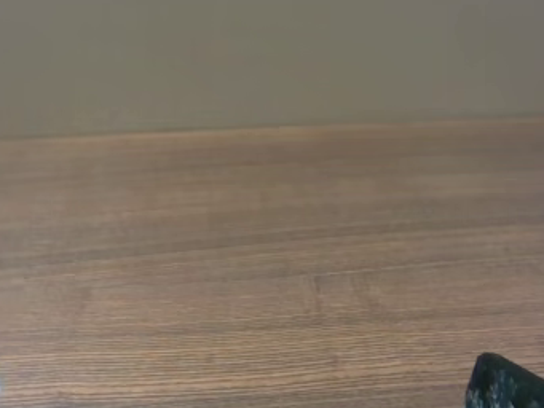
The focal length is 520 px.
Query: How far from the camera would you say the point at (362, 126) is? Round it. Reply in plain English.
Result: Around 63 cm.
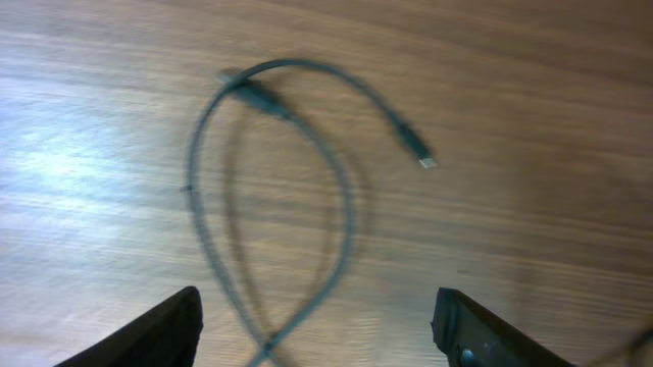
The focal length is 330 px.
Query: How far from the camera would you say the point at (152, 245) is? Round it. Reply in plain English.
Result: Around 19 cm.
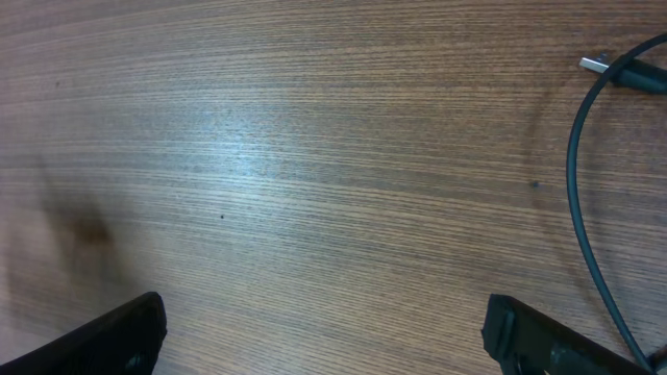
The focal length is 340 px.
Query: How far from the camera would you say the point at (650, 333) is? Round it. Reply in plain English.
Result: Around 17 cm.
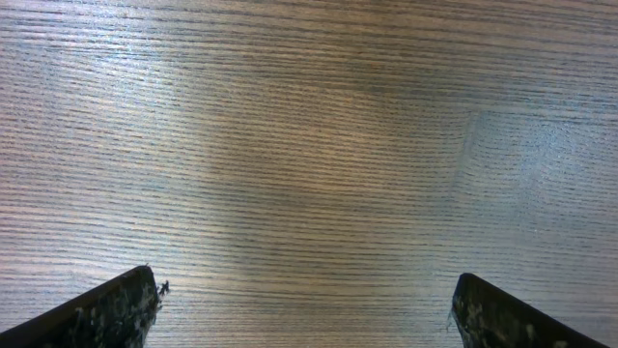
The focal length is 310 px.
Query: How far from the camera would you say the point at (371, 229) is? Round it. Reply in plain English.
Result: Around 14 cm.
